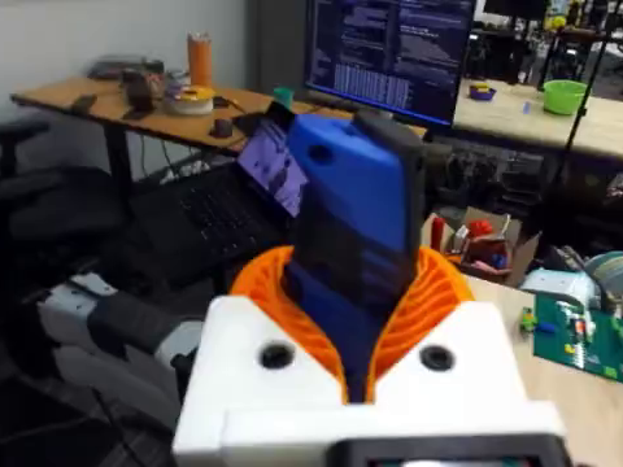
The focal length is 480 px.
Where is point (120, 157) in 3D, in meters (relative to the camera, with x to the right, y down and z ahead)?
(-0.934, -0.374, 2.390)

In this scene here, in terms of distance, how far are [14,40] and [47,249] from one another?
0.882 metres

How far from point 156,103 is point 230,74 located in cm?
141.0

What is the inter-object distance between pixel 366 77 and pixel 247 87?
2.066 meters

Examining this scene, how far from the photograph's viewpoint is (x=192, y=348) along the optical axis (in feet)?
1.479

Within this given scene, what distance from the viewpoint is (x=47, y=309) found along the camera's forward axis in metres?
0.498

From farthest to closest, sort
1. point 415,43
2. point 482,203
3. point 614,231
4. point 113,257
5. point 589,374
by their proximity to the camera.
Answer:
point 482,203, point 113,257, point 614,231, point 415,43, point 589,374

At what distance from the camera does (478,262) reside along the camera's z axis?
1078mm

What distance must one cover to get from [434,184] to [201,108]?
131.4cm

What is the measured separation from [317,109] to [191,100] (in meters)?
0.499

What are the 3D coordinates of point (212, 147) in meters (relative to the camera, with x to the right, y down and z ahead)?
(-0.325, -0.286, 1.588)

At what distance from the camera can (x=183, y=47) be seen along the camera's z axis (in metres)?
2.759

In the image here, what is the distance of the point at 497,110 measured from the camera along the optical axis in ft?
7.218

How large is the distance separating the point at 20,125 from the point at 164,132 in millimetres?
702

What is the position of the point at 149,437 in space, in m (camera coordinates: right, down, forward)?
(-0.517, 0.658, 1.573)

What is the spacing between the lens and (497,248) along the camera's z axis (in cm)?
112.4

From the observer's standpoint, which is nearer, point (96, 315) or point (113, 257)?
point (96, 315)

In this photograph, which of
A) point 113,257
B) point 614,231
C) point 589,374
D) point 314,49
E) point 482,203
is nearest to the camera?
point 589,374

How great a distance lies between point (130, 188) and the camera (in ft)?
8.124

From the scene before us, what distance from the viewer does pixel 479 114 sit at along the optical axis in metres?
2.115

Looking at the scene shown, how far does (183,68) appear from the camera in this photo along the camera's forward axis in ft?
9.199

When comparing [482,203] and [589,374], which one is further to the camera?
[482,203]
